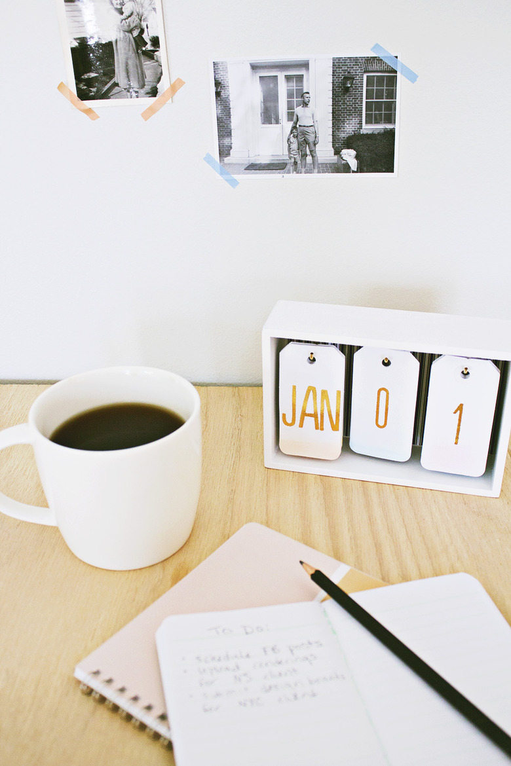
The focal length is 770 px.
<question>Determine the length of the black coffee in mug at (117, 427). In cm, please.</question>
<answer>Approx. 8.2 cm.</answer>
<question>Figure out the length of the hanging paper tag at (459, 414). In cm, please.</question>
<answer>Approx. 7.5 cm.</answer>
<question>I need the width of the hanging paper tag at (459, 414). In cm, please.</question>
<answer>Approx. 4.4 cm.</answer>
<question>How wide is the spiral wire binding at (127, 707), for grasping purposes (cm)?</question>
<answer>Approx. 1.3 cm.</answer>
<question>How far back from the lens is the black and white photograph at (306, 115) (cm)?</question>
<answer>Approx. 57.2 cm.</answer>
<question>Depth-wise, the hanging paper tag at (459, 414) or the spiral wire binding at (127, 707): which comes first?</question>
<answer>The spiral wire binding.</answer>
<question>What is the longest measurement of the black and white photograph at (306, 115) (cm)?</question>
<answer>Approx. 13.5 cm.</answer>
